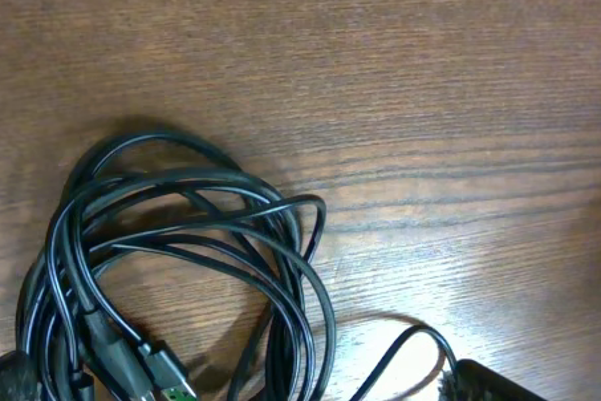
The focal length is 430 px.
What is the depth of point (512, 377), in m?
0.22
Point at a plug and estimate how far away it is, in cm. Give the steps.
Pixel: (165, 367)
Endpoints: (153, 382), (184, 366)
Span in pixels = √((184 - 153)² + (382 - 366)²) = 35 px
True span ≈ 1.3 cm
Distance = focal length × true span / span in pixels = 430 × 1.3 / 35 = 16.0 cm
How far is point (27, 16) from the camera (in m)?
0.14
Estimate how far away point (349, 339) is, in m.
0.19
